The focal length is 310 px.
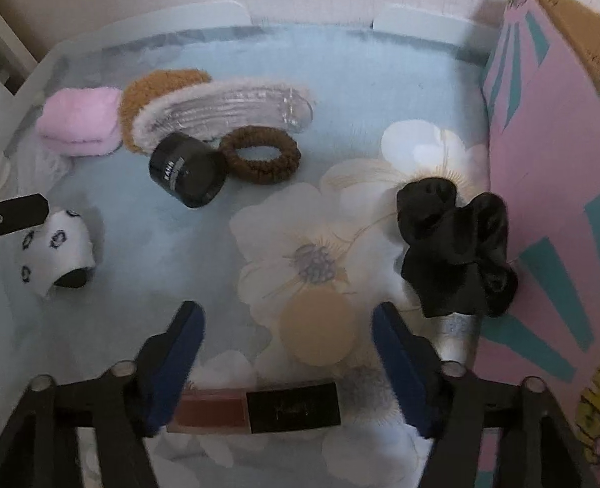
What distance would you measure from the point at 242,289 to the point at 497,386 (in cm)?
12.3

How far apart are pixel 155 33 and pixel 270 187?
212 mm

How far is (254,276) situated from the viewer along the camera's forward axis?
0.156 metres

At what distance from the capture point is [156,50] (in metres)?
0.232

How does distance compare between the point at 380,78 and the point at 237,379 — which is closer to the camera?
the point at 237,379

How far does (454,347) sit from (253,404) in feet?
0.324

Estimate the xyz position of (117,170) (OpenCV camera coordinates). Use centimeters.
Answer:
(-13.1, -5.2, 18.9)

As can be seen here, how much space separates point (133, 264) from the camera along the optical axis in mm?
164

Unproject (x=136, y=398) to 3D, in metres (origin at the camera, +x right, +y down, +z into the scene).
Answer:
(-0.043, 0.042, 0.067)

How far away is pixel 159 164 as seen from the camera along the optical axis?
0.484ft

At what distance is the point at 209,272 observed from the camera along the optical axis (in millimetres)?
158

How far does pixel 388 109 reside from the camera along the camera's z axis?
0.183 metres

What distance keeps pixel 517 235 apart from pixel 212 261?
0.506ft

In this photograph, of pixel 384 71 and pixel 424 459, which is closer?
pixel 424 459

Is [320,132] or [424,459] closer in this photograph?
[424,459]

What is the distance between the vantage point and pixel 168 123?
0.508 ft

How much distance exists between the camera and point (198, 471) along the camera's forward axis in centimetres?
12.3

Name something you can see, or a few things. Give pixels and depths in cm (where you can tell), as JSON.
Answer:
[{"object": "pink box", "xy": [575, 247]}, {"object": "lipstick tube", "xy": [258, 410], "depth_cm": 11.6}]
